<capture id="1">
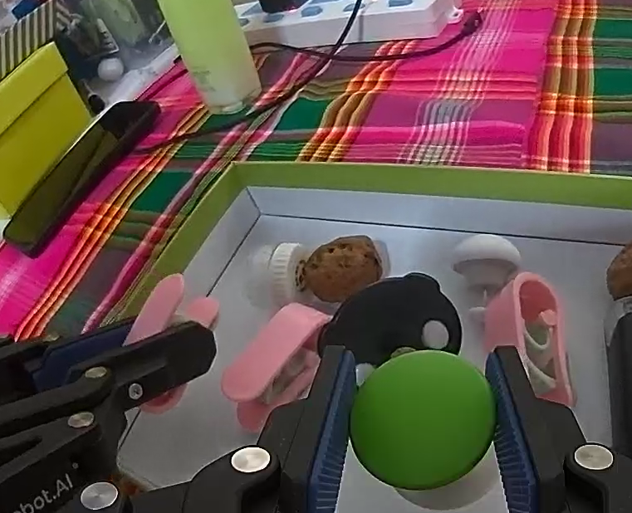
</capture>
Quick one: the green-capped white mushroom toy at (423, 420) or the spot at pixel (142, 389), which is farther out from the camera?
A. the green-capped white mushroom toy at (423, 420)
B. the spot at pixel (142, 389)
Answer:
B
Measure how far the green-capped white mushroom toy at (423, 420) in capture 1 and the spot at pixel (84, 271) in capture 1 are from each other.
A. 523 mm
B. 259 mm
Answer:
B
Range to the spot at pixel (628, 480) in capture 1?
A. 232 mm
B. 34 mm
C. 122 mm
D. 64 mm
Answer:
D
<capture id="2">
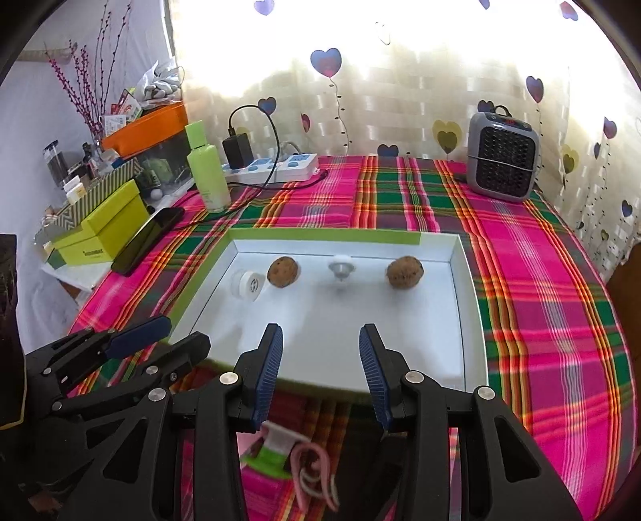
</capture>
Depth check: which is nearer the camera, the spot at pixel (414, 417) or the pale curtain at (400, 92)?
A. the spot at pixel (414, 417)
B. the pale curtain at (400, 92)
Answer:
A
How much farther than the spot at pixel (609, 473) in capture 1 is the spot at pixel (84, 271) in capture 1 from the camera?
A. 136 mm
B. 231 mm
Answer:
B
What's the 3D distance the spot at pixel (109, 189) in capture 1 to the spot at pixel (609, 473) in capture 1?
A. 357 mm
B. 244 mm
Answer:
A
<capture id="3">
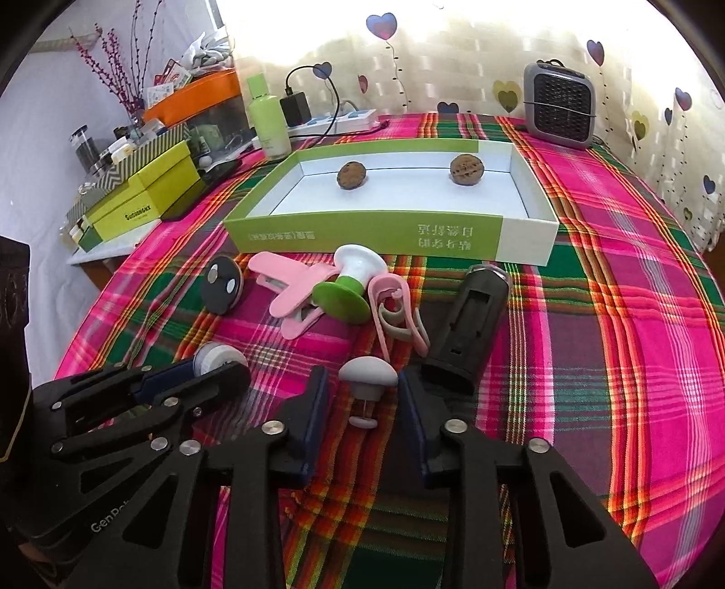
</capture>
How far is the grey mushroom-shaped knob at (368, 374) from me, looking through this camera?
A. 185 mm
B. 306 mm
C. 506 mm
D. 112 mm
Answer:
D
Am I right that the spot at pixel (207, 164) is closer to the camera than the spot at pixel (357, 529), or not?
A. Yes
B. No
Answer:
B
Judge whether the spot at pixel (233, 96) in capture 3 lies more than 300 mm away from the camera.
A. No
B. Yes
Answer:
B
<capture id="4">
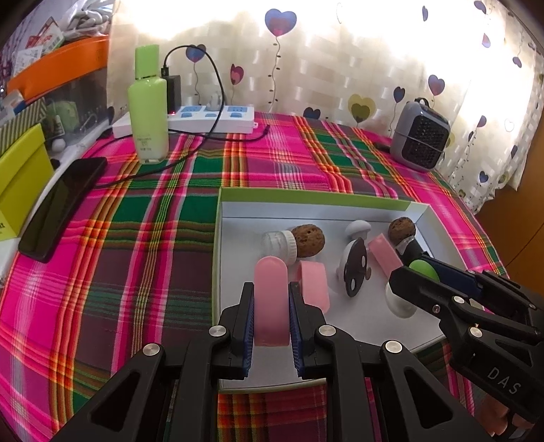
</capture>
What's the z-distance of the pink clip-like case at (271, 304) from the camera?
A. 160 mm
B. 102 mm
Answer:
B
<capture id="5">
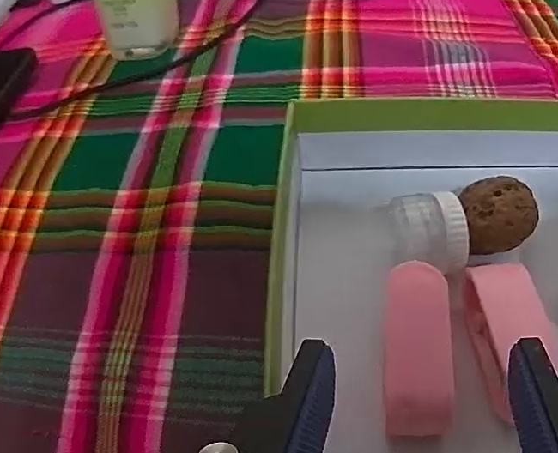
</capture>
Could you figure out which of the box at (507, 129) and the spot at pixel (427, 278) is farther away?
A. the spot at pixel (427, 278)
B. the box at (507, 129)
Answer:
B
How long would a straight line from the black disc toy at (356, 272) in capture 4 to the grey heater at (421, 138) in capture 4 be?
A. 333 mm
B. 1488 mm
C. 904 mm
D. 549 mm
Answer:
A
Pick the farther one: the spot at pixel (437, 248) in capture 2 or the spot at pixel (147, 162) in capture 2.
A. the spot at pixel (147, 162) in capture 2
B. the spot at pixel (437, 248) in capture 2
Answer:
A
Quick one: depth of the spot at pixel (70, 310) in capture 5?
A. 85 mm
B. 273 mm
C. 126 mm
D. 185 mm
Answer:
D
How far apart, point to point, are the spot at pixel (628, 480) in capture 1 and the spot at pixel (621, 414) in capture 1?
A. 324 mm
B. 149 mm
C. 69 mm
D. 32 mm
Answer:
C
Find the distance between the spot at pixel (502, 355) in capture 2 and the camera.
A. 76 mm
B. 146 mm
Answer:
B
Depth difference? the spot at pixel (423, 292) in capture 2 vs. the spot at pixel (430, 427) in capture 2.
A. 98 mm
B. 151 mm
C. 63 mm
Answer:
B
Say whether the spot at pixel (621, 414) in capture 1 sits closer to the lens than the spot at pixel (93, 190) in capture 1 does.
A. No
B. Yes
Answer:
B
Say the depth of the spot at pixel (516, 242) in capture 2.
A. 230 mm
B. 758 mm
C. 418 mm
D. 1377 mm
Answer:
A
